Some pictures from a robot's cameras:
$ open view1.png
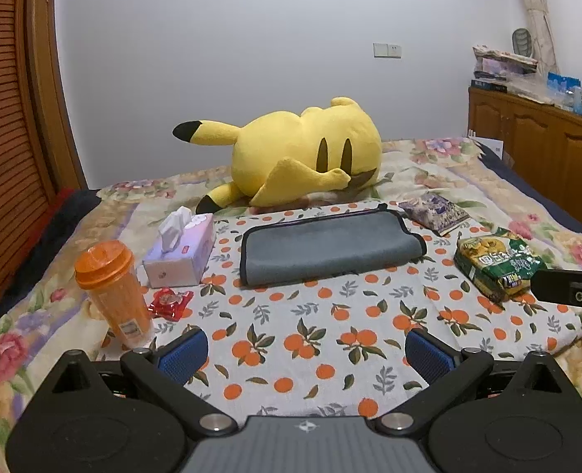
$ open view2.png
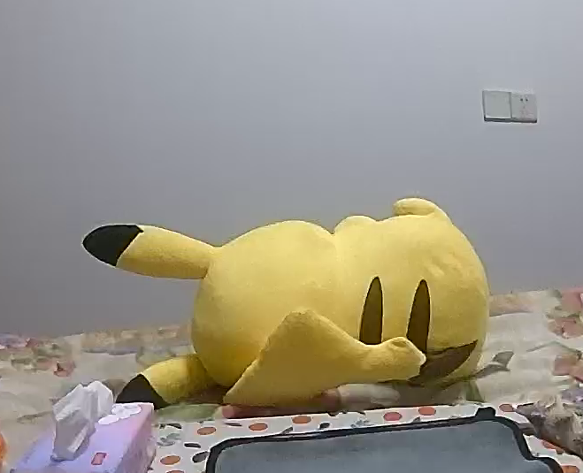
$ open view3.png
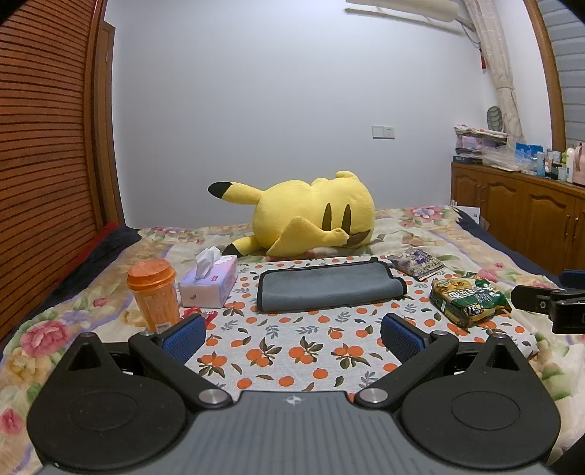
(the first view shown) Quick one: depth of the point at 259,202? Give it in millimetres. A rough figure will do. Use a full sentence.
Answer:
The point at 259,202 lies at roughly 720 millimeters from the camera.
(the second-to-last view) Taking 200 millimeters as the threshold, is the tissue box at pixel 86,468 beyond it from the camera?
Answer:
Yes
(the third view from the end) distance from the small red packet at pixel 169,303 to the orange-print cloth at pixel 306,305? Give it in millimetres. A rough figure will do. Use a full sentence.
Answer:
The distance of the small red packet at pixel 169,303 from the orange-print cloth at pixel 306,305 is about 200 millimeters.
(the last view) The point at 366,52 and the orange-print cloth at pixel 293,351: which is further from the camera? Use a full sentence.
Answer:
Out of the point at 366,52 and the orange-print cloth at pixel 293,351, the one further from the camera is the point at 366,52.
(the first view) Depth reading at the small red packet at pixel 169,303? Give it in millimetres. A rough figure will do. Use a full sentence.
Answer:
The distance from the camera to the small red packet at pixel 169,303 is 421 millimeters.
